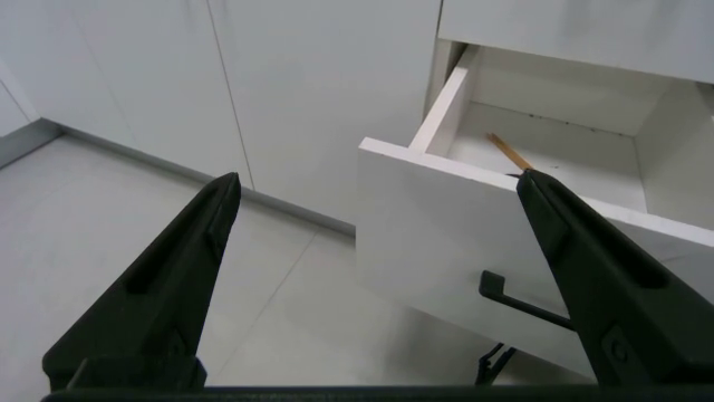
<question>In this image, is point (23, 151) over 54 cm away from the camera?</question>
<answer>yes</answer>
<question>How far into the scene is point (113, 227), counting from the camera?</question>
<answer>about 89.2 cm</answer>
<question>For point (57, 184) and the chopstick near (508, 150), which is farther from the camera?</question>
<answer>point (57, 184)</answer>
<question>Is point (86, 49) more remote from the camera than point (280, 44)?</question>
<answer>yes</answer>
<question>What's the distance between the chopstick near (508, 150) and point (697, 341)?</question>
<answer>about 52.3 cm</answer>
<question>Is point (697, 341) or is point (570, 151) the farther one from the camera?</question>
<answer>point (570, 151)</answer>
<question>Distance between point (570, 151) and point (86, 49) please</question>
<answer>about 96.8 cm</answer>
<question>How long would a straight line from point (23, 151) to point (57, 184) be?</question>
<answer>about 23.3 cm</answer>
